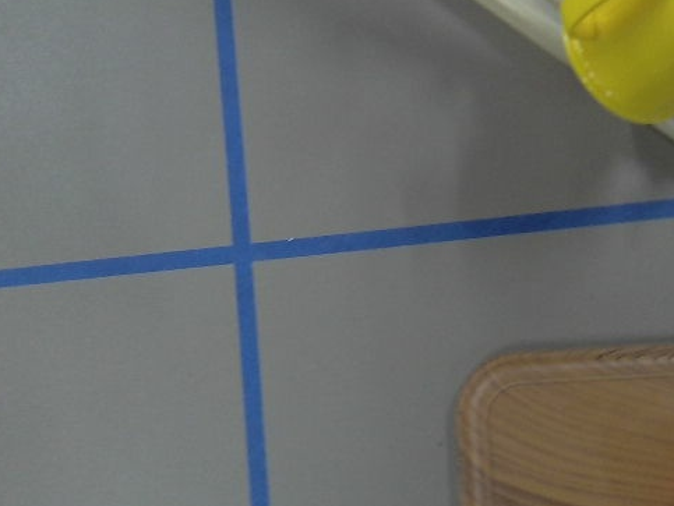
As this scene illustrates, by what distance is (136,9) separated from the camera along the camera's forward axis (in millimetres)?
372

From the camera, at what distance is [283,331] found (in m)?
0.349

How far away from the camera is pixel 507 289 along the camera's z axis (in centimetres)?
34.0

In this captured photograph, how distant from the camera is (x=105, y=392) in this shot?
0.354 meters

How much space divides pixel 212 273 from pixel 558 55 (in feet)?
0.721

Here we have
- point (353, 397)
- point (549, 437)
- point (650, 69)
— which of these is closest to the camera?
point (650, 69)

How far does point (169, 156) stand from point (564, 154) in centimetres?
21.5

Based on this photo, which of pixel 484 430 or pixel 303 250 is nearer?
pixel 484 430

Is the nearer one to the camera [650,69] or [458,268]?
[650,69]

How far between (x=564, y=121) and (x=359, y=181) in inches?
4.51

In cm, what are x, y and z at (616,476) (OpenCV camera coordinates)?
(13.9, 11.1, 31.5)

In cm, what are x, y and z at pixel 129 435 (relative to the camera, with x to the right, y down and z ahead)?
(-11.1, 9.8, 35.1)

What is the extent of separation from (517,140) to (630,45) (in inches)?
3.62

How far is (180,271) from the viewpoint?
35.7cm

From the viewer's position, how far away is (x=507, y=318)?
13.34 inches

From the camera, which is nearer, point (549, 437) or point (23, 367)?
point (549, 437)

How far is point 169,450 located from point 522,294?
206mm

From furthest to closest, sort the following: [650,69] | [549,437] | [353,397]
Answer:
[353,397], [549,437], [650,69]

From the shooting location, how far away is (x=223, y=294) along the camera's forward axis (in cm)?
35.3

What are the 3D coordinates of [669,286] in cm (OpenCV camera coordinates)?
(17.4, 1.8, 33.3)

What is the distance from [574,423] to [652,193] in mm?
128

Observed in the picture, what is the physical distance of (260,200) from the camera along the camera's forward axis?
356mm

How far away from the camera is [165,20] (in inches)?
14.57
